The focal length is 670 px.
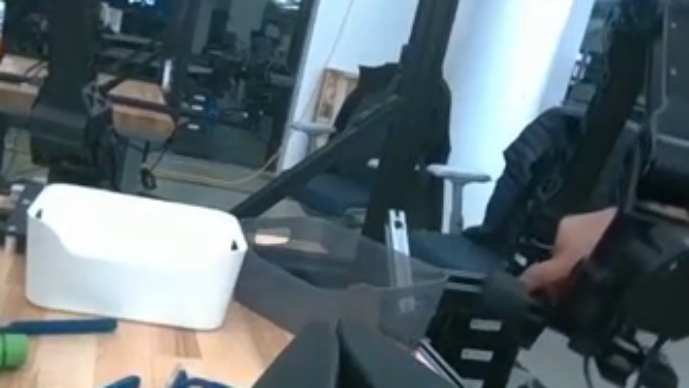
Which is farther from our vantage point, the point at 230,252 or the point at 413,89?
the point at 413,89

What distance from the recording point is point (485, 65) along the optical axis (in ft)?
14.127

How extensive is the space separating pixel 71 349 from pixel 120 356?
3.9 centimetres

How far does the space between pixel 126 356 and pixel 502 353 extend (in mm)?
536

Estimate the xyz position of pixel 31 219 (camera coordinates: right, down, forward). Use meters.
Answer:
(-0.269, 0.022, 0.550)

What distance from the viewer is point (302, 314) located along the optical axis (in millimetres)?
636

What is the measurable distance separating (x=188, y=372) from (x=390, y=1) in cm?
399.8

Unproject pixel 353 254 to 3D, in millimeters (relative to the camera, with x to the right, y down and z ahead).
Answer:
(9, 71, 779)

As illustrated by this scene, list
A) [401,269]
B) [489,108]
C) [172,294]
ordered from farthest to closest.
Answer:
1. [489,108]
2. [401,269]
3. [172,294]

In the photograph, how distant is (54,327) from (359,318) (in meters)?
0.265

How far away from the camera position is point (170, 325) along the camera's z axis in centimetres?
59.2

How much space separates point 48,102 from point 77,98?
0.032m

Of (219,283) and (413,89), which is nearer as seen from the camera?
(219,283)

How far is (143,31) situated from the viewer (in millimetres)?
3335

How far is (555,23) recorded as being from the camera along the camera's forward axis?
4093 millimetres

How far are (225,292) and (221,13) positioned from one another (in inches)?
158.36

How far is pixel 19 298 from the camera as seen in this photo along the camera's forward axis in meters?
0.570

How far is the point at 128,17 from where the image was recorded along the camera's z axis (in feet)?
10.902

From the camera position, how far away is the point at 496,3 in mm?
4240

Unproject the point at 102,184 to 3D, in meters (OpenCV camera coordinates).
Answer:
(-0.266, -0.010, 0.708)

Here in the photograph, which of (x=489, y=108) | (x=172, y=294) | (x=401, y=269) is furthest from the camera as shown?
(x=489, y=108)

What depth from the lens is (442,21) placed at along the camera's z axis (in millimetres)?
775

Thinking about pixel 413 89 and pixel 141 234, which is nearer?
pixel 141 234
